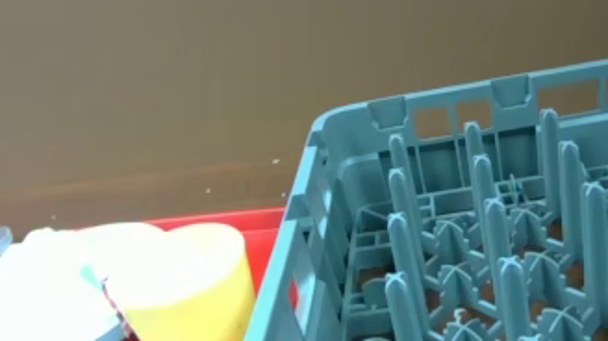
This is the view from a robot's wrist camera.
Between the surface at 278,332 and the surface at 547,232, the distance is 23.4 centimetres.
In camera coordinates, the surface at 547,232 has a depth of 40.9 centimetres.
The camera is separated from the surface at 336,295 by 38.1 centimetres.
